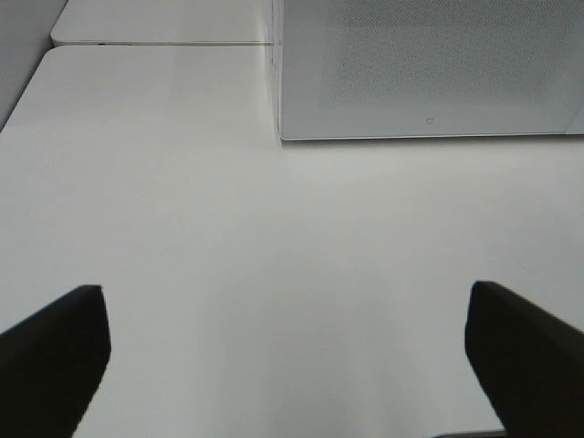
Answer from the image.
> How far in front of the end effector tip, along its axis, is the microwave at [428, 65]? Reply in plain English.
37.2cm from the fingertips.
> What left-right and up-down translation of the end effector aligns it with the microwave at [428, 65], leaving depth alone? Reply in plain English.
Shift 14.5cm to the right and 3.6cm up.
